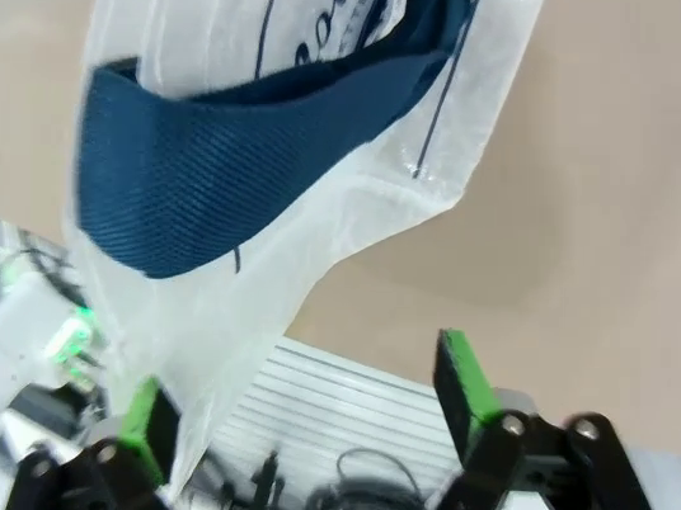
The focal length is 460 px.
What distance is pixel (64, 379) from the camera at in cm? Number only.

66.5

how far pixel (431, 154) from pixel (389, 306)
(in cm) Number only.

13.7

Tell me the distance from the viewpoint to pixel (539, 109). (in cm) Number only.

28.6

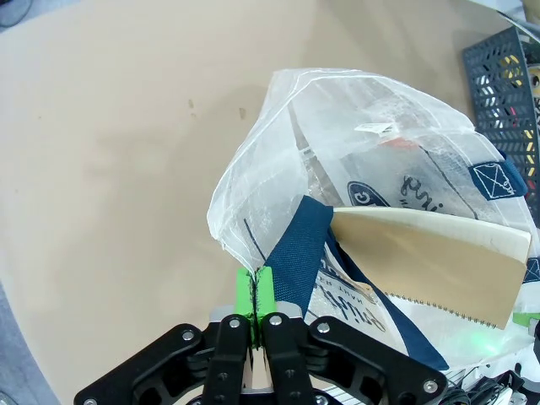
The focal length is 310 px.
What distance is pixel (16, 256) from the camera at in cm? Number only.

29.9

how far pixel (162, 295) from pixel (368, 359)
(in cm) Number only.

31.0

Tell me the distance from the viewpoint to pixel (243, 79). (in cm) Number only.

32.6

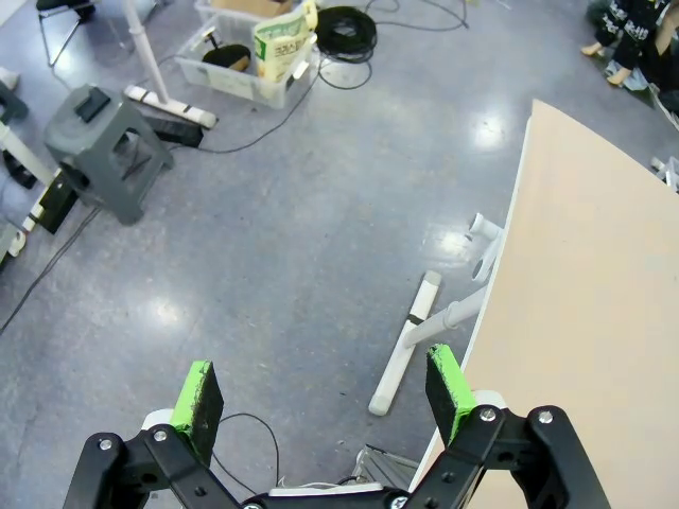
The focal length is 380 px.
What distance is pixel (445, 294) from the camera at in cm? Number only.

134.0

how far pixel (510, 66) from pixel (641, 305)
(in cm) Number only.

182.8

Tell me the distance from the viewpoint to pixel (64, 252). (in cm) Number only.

133.1

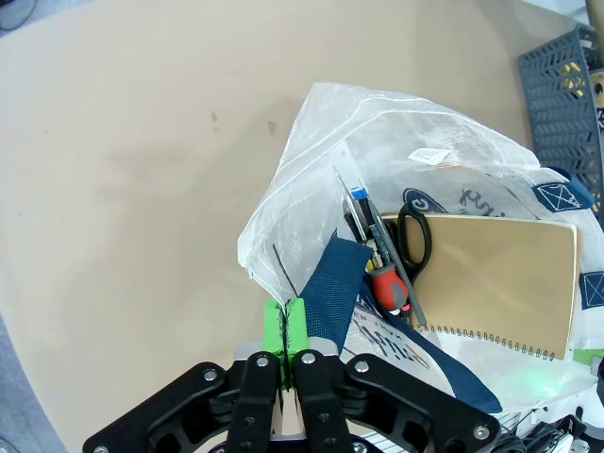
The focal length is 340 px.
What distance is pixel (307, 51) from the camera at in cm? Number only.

32.7

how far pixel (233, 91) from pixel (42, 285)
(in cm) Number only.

30.3

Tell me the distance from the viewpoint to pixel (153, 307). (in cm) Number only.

33.6

